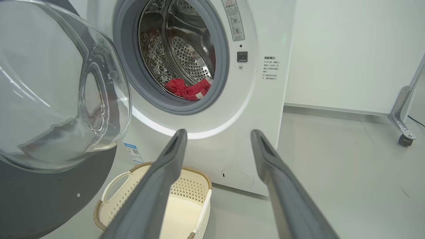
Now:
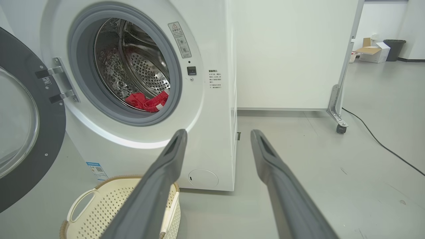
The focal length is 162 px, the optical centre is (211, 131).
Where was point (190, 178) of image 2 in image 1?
[223, 174]
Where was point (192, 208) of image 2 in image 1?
[221, 206]
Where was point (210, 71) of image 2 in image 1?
[265, 58]
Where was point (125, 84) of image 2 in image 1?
[165, 69]
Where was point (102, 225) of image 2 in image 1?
hidden
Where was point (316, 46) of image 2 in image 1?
[388, 37]
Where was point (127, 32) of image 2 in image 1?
[171, 14]
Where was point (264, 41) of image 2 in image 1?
[323, 28]
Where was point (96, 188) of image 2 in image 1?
[131, 171]
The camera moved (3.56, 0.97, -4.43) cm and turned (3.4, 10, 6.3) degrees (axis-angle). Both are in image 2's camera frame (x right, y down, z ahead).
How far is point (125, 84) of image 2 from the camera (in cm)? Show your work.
Match in image 1: (165, 69)
Lens distortion: small
Without the rotation = (165, 69) rotated by (-3.4, -10, -6.3) degrees = (127, 83)
Parallax in x = 127 - 125 = 2 px, too small to triangulate
Depth ≈ 70.6 cm
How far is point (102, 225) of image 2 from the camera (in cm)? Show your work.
Match in image 1: hidden, so can't triangulate
Depth ≈ 47.5 cm
